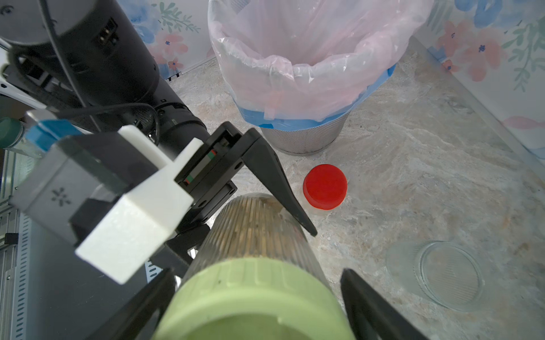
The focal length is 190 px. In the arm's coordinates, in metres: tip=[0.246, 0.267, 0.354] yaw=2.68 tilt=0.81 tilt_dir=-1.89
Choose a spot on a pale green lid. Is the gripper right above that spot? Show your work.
Pale green lid: pixel (250, 298)
Going straight down, the gripper lands at: (261, 278)
Gap right in the picture ≈ 0.002 m
Gap up in the picture ≈ 0.001 m
Picture right, in the arm's axes = (cos(yaw), sin(yaw)) = (cos(2.68), sin(2.68)) = (-0.895, 0.445)
Picture up, in the arm's axes = (-sin(yaw), cos(yaw)) = (-0.445, -0.895)
Move = gap right × picture right + gap up × picture up = 0.002 × (-0.895, 0.445) + 0.001 × (-0.445, -0.895) = (-0.002, 0.000) m
New position = tip + move = (0.246, 0.267) + (-0.002, 0.000) = (0.244, 0.267) m
Distance to move = √((-0.002)² + 0.000²) = 0.002 m
Lined up (within 0.02 m)? 0.002 < 0.02, so yes
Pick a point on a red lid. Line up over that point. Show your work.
Red lid: pixel (324, 184)
Going straight down, the gripper lands at: (261, 278)
Gap right in the picture ≈ 0.074 m
Gap up in the picture ≈ 0.101 m
Picture right, in the arm's axes = (cos(yaw), sin(yaw)) = (cos(2.68), sin(2.68)) = (-0.895, 0.445)
Picture up, in the arm's axes = (-sin(yaw), cos(yaw)) = (-0.445, -0.895)
Move = gap right × picture right + gap up × picture up = 0.074 × (-0.895, 0.445) + 0.101 × (-0.445, -0.895) = (-0.111, -0.057) m
New position = tip + move = (0.246, 0.267) + (-0.111, -0.057) = (0.135, 0.210) m
Distance to move = √((-0.111)² + (-0.057)²) = 0.125 m
Lined up before moving (within 0.02 m)? 0.125 ≥ 0.02, so no
